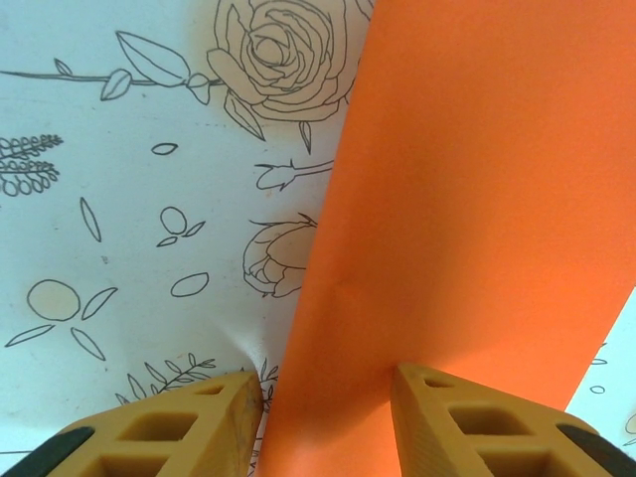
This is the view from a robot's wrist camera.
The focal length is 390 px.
Camera-to-paper at (466, 198) range? Use centimetres. Just the number.
8.2
How far does the flowered cloth at (215, 343) lie from the point of view of this shot? Use centimetres. Just the number.
8.6
What's the camera's distance to the spot at pixel (353, 371)? Use centimetres. Just the number.
9.1
Camera-to-spot at pixel (78, 278) range? Use centimetres. Just the number.
7.5
Need depth of the spot at pixel (447, 69) from the camera. Use centimetres. Just the number.
7.2
